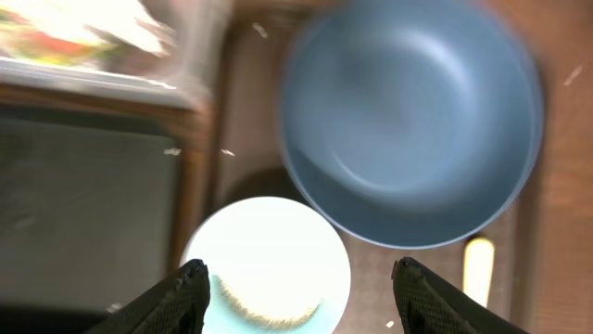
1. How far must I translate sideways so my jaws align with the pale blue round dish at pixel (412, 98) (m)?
right by 0.106
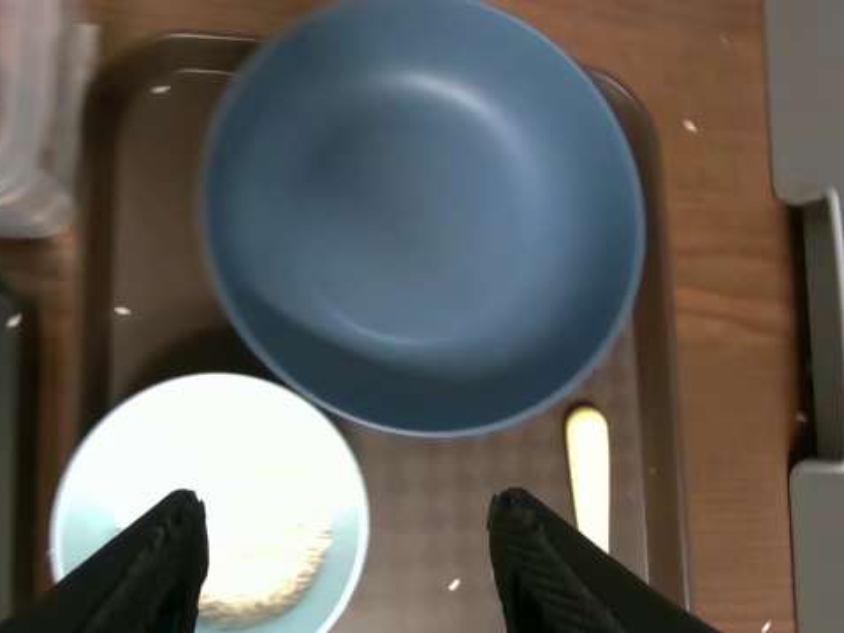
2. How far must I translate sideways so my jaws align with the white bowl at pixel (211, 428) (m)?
left by 0.060
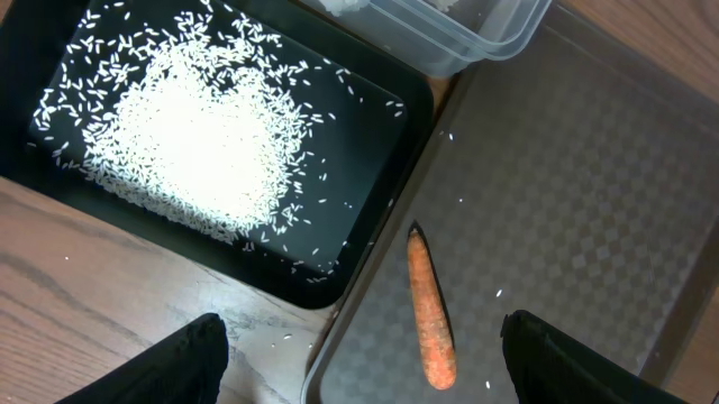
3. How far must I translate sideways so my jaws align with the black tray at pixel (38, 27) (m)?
left by 0.218
